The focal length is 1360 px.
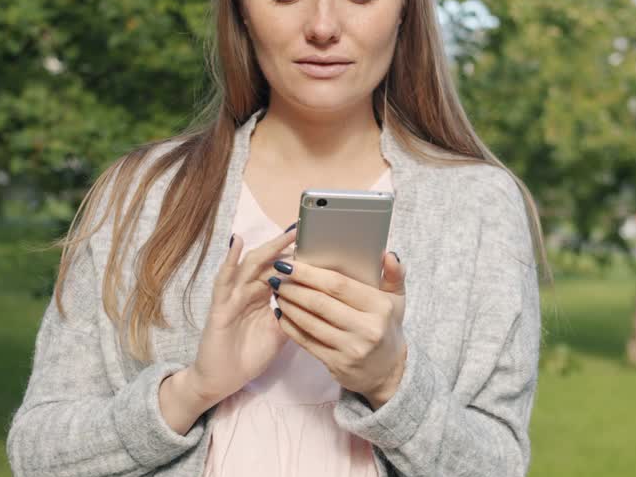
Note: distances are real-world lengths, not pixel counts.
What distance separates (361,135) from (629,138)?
1480 centimetres

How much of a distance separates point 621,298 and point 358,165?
35360 mm

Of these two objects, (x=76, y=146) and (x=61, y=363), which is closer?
(x=61, y=363)

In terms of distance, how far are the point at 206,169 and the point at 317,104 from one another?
8.1 inches

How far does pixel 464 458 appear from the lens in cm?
173

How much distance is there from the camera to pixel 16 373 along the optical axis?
16.8 metres

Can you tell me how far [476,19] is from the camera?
813cm

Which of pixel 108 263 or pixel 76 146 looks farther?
pixel 76 146

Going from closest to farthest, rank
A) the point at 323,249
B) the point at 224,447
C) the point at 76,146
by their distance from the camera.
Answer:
the point at 323,249 → the point at 224,447 → the point at 76,146

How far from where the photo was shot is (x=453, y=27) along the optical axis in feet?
27.1

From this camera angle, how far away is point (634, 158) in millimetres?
16922

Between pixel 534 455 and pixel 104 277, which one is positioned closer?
pixel 104 277

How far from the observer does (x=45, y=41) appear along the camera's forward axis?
800 centimetres

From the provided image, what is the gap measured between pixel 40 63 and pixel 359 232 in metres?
7.23

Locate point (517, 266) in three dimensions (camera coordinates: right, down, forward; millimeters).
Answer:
(282, 40, 1923)

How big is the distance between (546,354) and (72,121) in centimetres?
297

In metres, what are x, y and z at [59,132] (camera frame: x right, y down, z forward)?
(-1.42, -0.58, 7.44)

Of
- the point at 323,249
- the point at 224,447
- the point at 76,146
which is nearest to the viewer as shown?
the point at 323,249

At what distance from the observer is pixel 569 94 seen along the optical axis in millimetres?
13858

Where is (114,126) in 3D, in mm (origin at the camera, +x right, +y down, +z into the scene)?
(-1145, -630, 7607)

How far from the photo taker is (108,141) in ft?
24.4

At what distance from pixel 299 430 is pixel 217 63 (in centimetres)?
62

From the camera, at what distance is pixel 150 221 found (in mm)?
1981
